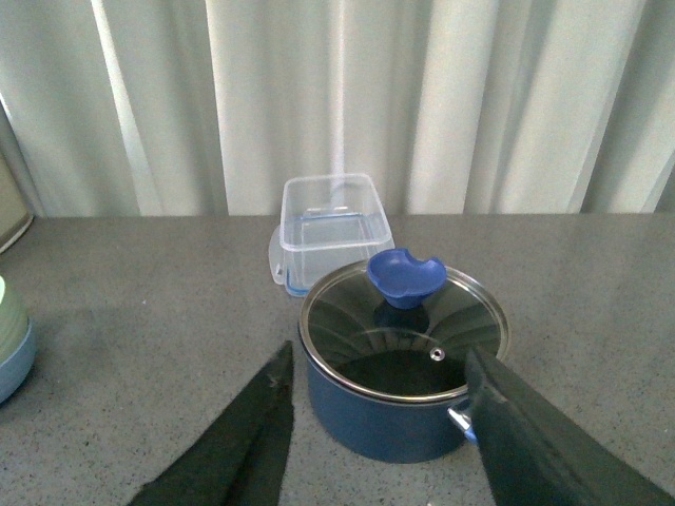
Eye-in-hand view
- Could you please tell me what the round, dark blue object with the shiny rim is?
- It is a cooking pot with a glass lid.
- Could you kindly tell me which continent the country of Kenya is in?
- Africa
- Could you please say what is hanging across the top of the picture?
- A pale curtain
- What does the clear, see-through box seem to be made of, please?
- It seems to be made of clear plastic.
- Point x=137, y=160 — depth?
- ~64.6 centimeters.
